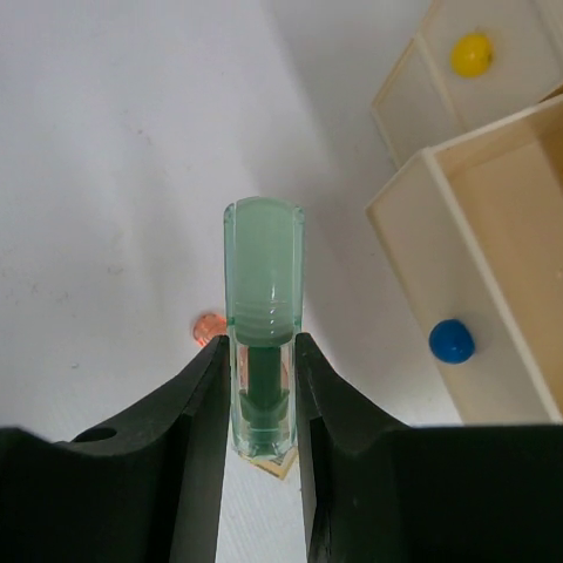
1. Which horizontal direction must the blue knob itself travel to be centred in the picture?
Left
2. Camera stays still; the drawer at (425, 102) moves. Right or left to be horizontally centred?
Left
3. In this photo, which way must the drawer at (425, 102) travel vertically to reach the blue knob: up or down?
Down
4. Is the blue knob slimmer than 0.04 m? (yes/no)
Yes
